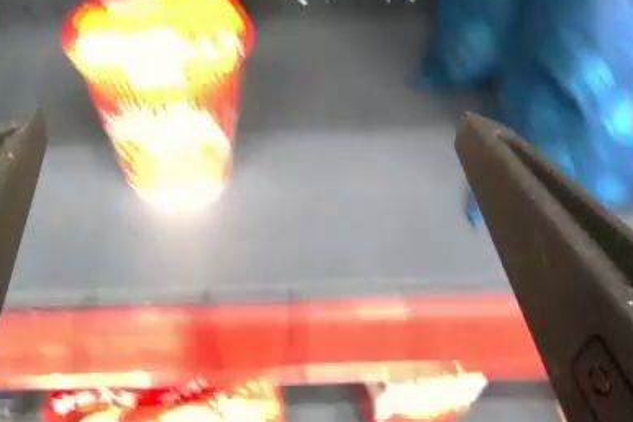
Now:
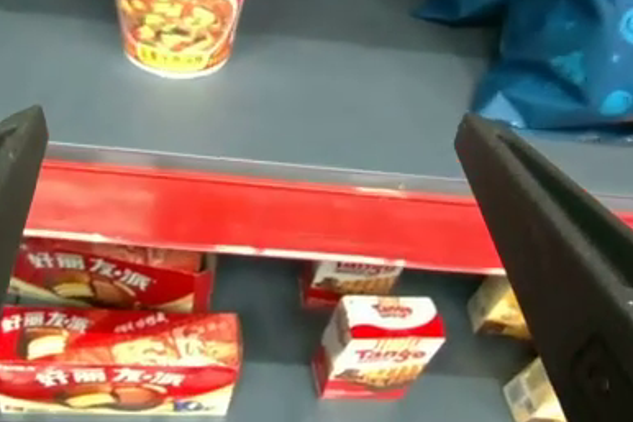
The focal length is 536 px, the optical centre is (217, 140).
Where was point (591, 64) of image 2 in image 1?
[578, 155]
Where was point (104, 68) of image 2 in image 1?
[110, 206]
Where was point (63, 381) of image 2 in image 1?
out of view
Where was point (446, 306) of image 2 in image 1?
hidden
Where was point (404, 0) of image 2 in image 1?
[397, 67]
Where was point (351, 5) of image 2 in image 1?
[345, 83]
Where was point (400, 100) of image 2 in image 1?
[399, 195]
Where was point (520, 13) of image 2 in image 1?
[508, 96]
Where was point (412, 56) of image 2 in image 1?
[409, 137]
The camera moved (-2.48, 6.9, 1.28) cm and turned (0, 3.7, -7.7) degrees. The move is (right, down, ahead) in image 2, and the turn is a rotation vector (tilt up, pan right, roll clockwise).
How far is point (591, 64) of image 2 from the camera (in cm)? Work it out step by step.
In image 1: (578, 155)
Lens distortion: small
Without the rotation = (578, 155) rotated by (0, -3.7, 7.7) degrees = (525, 198)
Parallax in y = 198 - 64 = 134 px
Pixels from centre = 198 - 140 = 58 px
Depth = (focal length * move down - pixels from centre * move ahead) / parallax = (536 * 6.9 - 58 * 1.28) / 134 = (3698.4 - 74.24) / 134 = 3624.16 / 134 = 27.0 cm
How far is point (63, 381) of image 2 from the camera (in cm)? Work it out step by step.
In image 1: out of view, so can't triangulate
Estimated depth: about 51.2 cm
